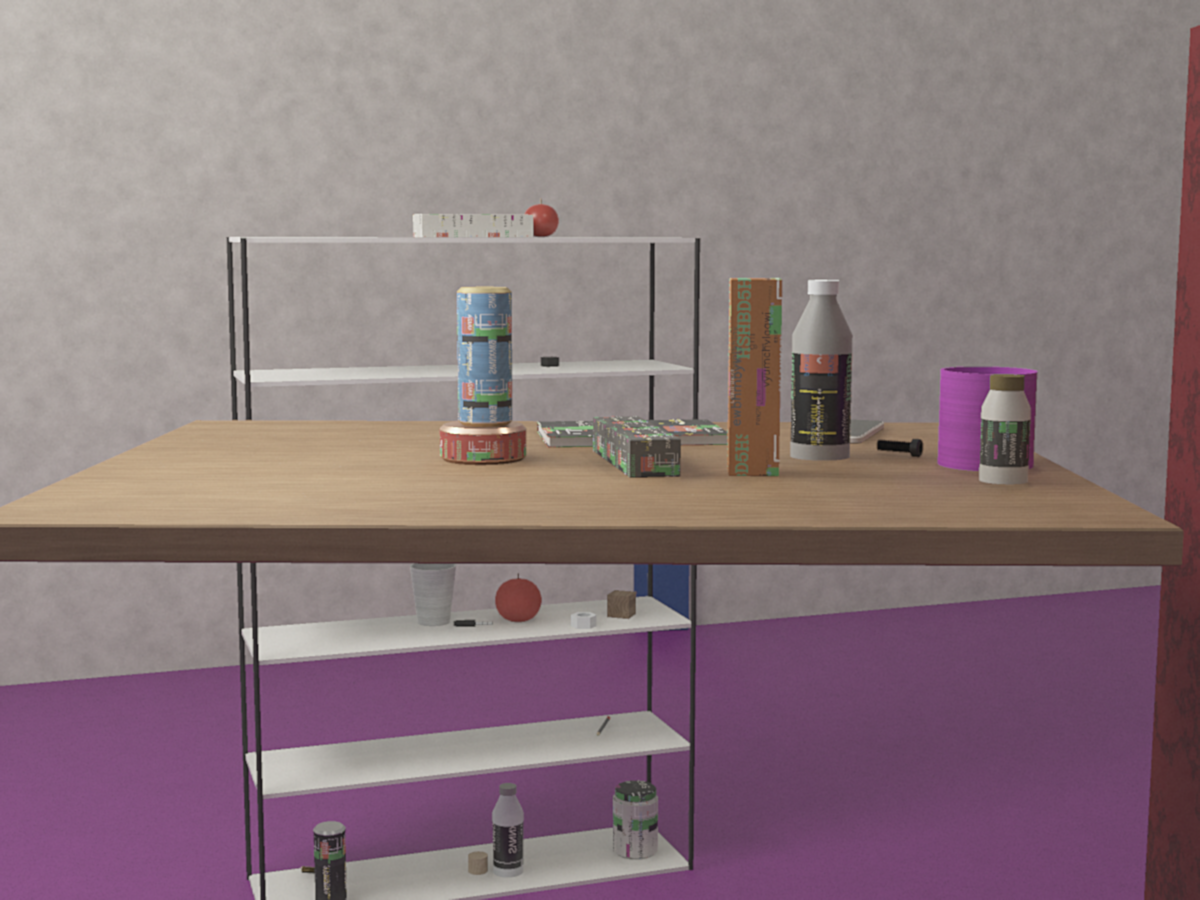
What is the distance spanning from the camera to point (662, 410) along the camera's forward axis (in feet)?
14.380

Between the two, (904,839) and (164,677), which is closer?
(904,839)

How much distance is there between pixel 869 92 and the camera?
4.463 meters

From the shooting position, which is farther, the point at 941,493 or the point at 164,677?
the point at 164,677

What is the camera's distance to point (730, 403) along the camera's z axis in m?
1.413

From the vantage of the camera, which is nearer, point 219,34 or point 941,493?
point 941,493

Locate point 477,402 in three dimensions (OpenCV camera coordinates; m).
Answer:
(-0.118, -0.046, 1.489)

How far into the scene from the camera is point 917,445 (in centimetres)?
153.6

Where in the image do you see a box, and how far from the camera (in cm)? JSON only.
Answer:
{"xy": [637, 447], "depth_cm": 140.6}

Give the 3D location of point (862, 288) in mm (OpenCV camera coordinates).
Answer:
(772, -475, 4539)

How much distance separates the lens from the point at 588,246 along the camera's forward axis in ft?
13.934

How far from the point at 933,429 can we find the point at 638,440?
50.0 centimetres

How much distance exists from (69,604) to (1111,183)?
10.771 ft

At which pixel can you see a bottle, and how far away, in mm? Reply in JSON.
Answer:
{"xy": [1005, 431], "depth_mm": 1373}

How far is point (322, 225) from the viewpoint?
400.4 centimetres

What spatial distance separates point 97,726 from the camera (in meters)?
3.572

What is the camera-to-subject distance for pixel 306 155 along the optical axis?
3.967 metres

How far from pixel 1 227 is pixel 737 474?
287.3 cm

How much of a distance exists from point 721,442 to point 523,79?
270.0cm
